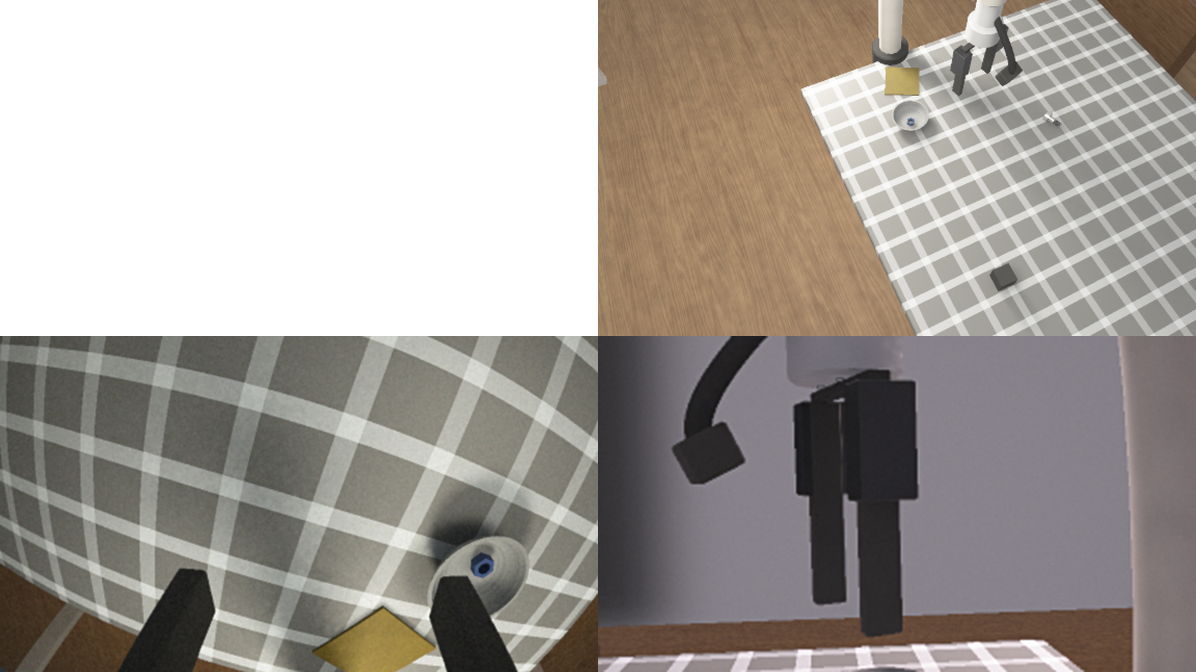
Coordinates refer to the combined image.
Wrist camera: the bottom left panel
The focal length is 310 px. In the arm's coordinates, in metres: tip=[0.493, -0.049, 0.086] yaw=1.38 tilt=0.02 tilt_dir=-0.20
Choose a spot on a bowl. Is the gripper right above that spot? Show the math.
Bowl: at (496, 583)
Going straight down, the gripper lands at: (326, 483)
Gap right in the picture ≈ 0.138 m
Gap up in the picture ≈ -0.075 m
Picture right, in the arm's axes = (cos(yaw), sin(yaw)) = (cos(1.38), sin(1.38)) = (0.190, 0.982)
Picture up, in the arm's axes = (-sin(yaw), cos(yaw)) = (-0.982, 0.190)
Move = gap right × picture right + gap up × picture up = 0.138 × (0.190, 0.982) + (-0.075) × (-0.982, 0.190) = (0.100, 0.121) m
Goal = tip + move = (0.493, -0.049) + (0.100, 0.121) = (0.593, 0.072) m
Length of the move = √(0.100² + 0.121²) = 0.157 m
Lined up (within 0.02 m)? 0.157 ≥ 0.02, so no
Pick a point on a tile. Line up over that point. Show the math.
Tile: at (374, 647)
Going straight down, the gripper lands at: (326, 483)
Gap right in the picture ≈ 0.047 m
Gap up in the picture ≈ -0.151 m
Picture right, in the arm's axes = (cos(yaw), sin(yaw)) = (cos(1.38), sin(1.38)) = (0.190, 0.982)
Picture up, in the arm's axes = (-sin(yaw), cos(yaw)) = (-0.982, 0.190)
Move = gap right × picture right + gap up × picture up = 0.047 × (0.190, 0.982) + (-0.151) × (-0.982, 0.190) = (0.157, 0.017) m
Goal = tip + move = (0.493, -0.049) + (0.157, 0.017) = (0.650, -0.032) m
Length of the move = √(0.157² + 0.017²) = 0.158 m
Already lined up (within 0.02 m)? 0.158 ≥ 0.02, so no
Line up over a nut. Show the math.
Nut: at (484, 568)
Going straight down, the gripper lands at: (326, 483)
Gap right in the picture ≈ 0.122 m
Gap up in the picture ≈ -0.060 m
Picture right, in the arm's axes = (cos(yaw), sin(yaw)) = (cos(1.38), sin(1.38)) = (0.190, 0.982)
Picture up, in the arm's axes = (-sin(yaw), cos(yaw)) = (-0.982, 0.190)
Move = gap right × picture right + gap up × picture up = 0.122 × (0.190, 0.982) + (-0.060) × (-0.982, 0.190) = (0.082, 0.108) m
Goal = tip + move = (0.493, -0.049) + (0.082, 0.108) = (0.575, 0.059) m
Length of the move = √(0.082² + 0.108²) = 0.136 m
Already lined up (within 0.02 m)? 0.136 ≥ 0.02, so no
